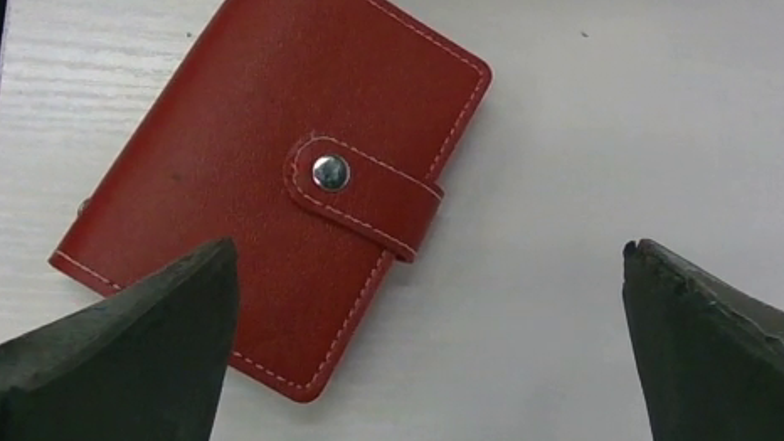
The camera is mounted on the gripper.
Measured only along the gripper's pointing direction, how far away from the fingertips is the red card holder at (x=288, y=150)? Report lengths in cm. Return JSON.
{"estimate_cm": 4.1}

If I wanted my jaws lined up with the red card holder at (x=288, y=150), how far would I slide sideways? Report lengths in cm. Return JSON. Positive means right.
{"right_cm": -3.6}

